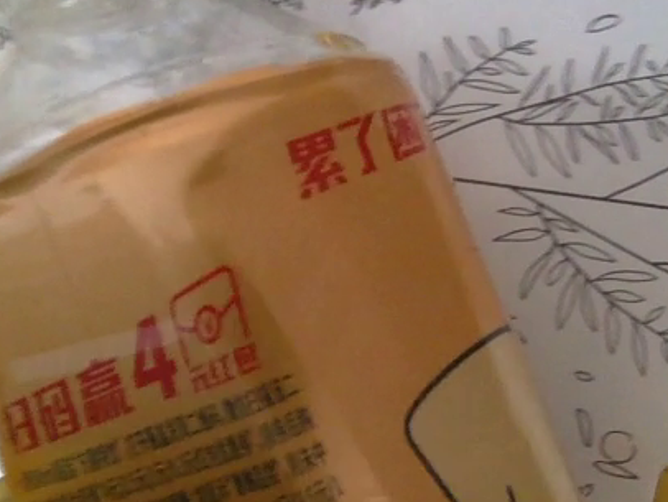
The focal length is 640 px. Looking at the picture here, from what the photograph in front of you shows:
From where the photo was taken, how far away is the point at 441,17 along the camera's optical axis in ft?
0.354

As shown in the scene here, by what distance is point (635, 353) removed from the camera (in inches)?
4.21

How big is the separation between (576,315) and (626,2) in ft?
0.170

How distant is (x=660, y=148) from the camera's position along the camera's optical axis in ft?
0.338

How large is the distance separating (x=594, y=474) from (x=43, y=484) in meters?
0.088

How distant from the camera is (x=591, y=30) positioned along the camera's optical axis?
0.103m

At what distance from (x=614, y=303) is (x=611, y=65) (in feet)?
0.129

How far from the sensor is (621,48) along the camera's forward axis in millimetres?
103

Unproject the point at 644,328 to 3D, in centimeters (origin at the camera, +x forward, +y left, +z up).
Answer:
(10.6, -5.2, -1.3)

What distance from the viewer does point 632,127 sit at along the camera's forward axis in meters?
0.103

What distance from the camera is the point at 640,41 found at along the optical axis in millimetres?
102

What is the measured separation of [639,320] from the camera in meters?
0.106

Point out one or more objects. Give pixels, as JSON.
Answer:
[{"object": "amber bottle", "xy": [234, 356]}]

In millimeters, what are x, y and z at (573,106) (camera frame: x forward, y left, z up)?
(105, -40, 24)
